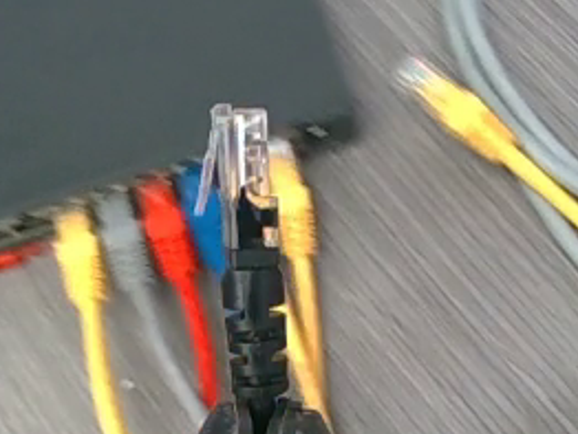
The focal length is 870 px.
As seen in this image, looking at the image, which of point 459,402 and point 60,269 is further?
point 60,269

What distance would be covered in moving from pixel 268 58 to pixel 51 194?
0.085 metres

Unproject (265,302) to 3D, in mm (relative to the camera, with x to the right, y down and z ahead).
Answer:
(-4, 14, 141)

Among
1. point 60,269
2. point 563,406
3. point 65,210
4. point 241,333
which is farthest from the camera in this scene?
point 60,269

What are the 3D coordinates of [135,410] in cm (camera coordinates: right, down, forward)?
(-5.2, 6.6, 28.7)

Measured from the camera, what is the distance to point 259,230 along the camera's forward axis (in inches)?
5.56

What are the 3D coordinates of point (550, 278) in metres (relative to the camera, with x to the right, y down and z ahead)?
(0.085, 0.020, 0.282)

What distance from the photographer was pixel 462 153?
30.3 centimetres

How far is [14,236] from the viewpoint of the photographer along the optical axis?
296 mm

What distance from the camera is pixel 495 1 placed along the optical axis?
1.058ft

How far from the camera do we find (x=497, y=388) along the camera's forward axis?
271 millimetres

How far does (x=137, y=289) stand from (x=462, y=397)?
0.110 m

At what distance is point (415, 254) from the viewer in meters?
0.292

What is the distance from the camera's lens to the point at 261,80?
11.54 inches

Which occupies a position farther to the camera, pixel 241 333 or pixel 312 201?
pixel 312 201

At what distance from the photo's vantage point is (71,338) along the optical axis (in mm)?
300

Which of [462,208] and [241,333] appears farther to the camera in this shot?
[462,208]

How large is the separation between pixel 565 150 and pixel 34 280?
0.621ft

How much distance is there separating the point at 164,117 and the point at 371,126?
2.87 inches

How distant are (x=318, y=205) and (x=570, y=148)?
0.087m

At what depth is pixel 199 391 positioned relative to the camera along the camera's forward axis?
0.281 m

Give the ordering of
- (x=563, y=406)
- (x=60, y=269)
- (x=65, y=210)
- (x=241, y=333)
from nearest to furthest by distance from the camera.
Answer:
(x=241, y=333), (x=563, y=406), (x=65, y=210), (x=60, y=269)

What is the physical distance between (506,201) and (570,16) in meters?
0.074
